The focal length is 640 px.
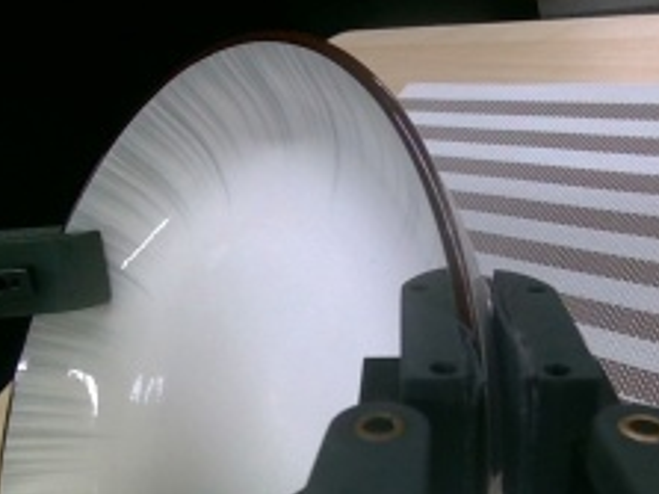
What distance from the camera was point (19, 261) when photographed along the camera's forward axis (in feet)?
0.66

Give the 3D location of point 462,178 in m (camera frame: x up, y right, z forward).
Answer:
(0.034, 0.068, 0.322)

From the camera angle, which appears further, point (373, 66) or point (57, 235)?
point (373, 66)

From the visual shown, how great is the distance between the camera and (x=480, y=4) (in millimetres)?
1356

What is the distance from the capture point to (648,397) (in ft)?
0.65

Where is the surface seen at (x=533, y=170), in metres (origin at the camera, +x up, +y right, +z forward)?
(0.037, 0.097, 0.298)

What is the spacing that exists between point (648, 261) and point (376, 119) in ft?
0.51

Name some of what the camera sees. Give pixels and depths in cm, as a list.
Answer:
- plate (234, 332): 18.6 cm

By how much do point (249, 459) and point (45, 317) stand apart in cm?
8.7

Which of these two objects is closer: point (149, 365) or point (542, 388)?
point (542, 388)

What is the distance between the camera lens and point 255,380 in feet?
0.59

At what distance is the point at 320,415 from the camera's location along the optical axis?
0.16m

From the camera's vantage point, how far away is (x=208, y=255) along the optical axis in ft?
0.63

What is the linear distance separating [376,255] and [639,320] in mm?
126

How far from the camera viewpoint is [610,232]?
0.25 meters

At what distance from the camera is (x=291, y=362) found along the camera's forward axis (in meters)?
0.17

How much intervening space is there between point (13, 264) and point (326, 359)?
0.10m

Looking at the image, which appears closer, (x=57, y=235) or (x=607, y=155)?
(x=57, y=235)
